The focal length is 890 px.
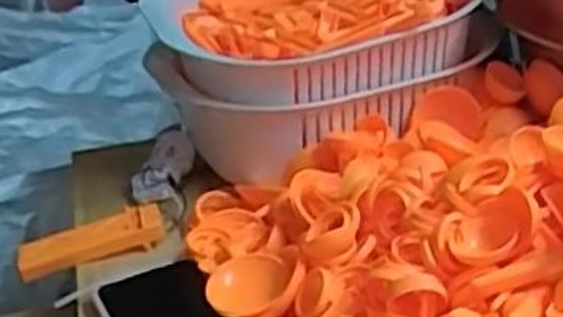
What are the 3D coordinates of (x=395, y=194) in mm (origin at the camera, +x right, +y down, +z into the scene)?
(75, 23, 580)

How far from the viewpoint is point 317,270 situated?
0.55 metres

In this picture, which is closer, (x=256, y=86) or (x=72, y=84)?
(x=256, y=86)

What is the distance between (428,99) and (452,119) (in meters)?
0.03

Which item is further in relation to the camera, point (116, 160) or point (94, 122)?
point (94, 122)

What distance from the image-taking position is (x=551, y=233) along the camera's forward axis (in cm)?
50.9

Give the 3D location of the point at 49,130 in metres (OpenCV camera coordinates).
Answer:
(-0.281, -0.033, 1.104)

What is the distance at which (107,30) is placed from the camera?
4.292 feet

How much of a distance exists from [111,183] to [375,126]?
27.2 centimetres

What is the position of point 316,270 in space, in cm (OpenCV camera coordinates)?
(2.2, 6.9, 55.1)

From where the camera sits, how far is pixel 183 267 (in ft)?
2.12

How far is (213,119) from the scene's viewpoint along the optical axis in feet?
2.42

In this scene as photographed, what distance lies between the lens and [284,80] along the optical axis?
671 millimetres

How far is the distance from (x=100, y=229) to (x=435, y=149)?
0.26m

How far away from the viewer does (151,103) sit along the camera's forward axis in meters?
1.10

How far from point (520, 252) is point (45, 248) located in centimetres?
37.5

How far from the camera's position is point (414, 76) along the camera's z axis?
70.7cm

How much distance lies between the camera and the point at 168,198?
75.0 cm

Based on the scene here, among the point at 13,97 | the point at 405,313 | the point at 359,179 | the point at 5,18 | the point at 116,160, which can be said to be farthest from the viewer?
the point at 5,18

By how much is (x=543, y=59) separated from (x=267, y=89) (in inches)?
9.56

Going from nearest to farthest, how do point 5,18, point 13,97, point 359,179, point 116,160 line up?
point 359,179 → point 116,160 → point 13,97 → point 5,18

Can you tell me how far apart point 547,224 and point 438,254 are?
0.07 meters

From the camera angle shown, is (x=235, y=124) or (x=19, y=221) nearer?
(x=235, y=124)
